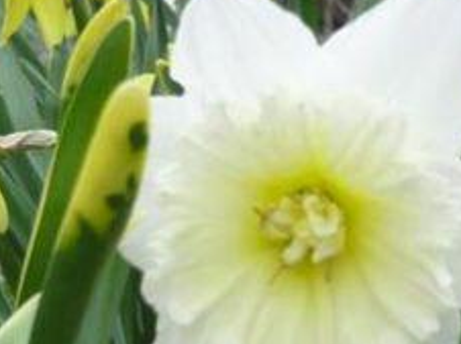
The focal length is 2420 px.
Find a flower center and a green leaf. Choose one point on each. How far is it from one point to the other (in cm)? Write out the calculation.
Flower center: at (304, 226), depth ≈ 44.5 cm
Green leaf: at (72, 288), depth ≈ 41.8 cm
Gap across the image ≈ 4.2 cm
Depth gap = 44.5 − 41.8 = 2.7 cm
Straight-line distance = √(gap across the image² + depth gap²) = √(4.2² + 2.7²) = 5.0 cm
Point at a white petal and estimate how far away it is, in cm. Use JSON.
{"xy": [421, 58], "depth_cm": 46.8}
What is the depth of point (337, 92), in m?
0.461
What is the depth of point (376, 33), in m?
0.469
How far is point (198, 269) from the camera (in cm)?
44.6
